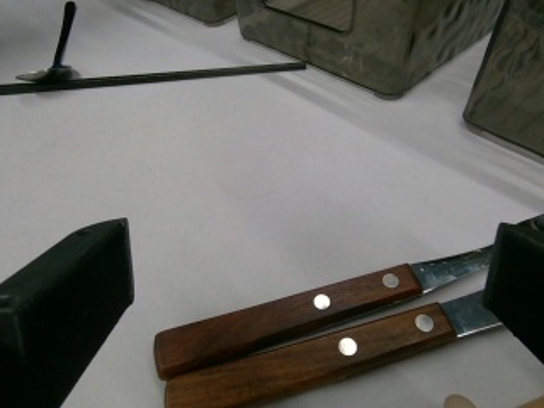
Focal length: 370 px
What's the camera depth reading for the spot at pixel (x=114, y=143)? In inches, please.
8.7 inches.
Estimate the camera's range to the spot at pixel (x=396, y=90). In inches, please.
8.5 inches.
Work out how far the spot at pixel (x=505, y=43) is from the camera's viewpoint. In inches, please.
6.4 inches.
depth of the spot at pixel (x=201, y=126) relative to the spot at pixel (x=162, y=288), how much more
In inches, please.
2.8 inches.
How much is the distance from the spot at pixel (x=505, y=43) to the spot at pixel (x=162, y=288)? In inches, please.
7.2 inches.
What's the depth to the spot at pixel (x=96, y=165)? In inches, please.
8.2 inches.
